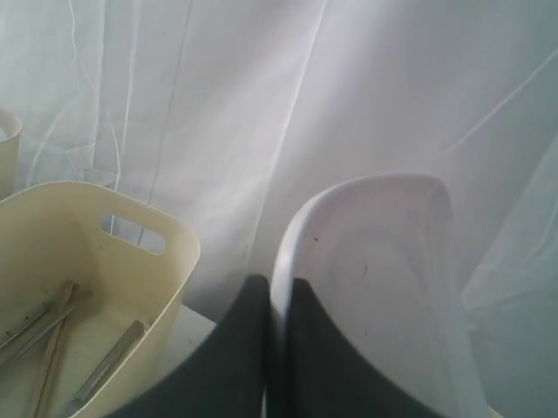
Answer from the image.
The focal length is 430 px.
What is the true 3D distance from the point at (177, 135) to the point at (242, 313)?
~476 mm
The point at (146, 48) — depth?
~524 mm
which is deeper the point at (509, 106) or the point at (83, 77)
the point at (83, 77)
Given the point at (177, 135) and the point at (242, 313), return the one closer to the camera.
the point at (242, 313)
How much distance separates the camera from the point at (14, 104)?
~648 mm
